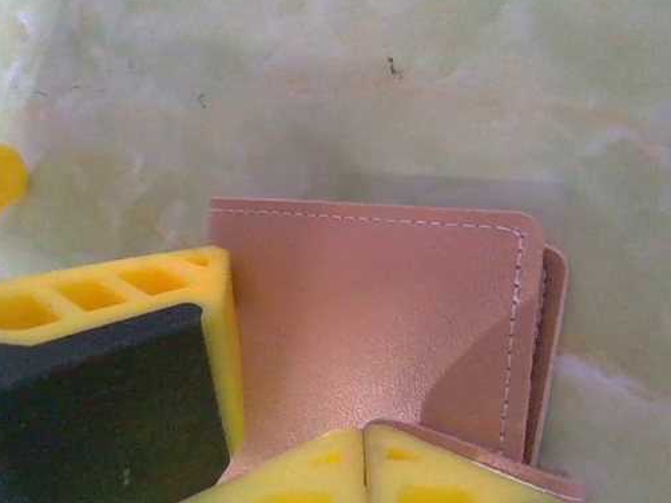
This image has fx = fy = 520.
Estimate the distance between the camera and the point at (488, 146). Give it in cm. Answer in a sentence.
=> In this image, the depth of the point at (488, 146) is roughly 10.1 centimeters.
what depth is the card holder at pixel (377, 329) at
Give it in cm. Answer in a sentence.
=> The z-distance from the camera to the card holder at pixel (377, 329) is 10.4 centimeters.
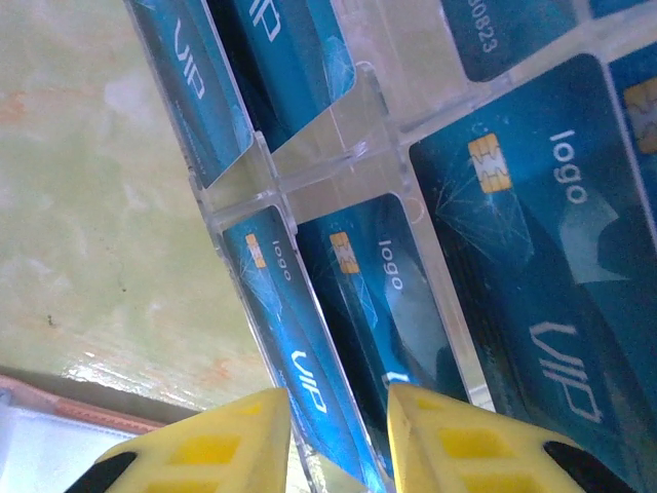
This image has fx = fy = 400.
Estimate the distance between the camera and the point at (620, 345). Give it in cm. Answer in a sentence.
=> In this image, the depth of the point at (620, 345) is roughly 6.7 centimeters.
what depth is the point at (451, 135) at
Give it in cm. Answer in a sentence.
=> The z-distance from the camera to the point at (451, 135) is 8.2 centimeters.
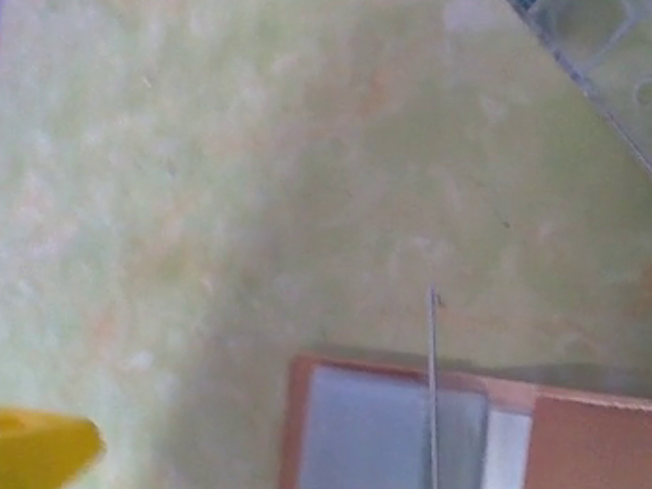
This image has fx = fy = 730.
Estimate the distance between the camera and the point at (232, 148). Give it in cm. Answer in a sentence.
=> In this image, the depth of the point at (232, 148) is roughly 31.2 centimeters.
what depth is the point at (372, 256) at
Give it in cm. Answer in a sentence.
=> The z-distance from the camera to the point at (372, 256) is 23.5 centimeters.
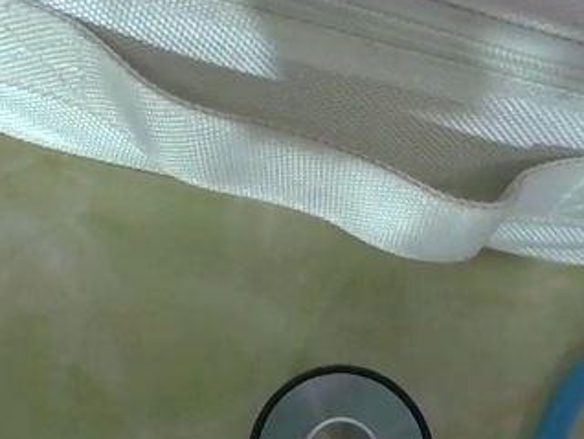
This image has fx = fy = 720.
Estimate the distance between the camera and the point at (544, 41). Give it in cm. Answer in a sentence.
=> In this image, the depth of the point at (544, 41) is roughly 15.4 centimeters.
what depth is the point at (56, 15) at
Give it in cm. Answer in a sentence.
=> The z-distance from the camera to the point at (56, 15) is 16.2 centimeters.
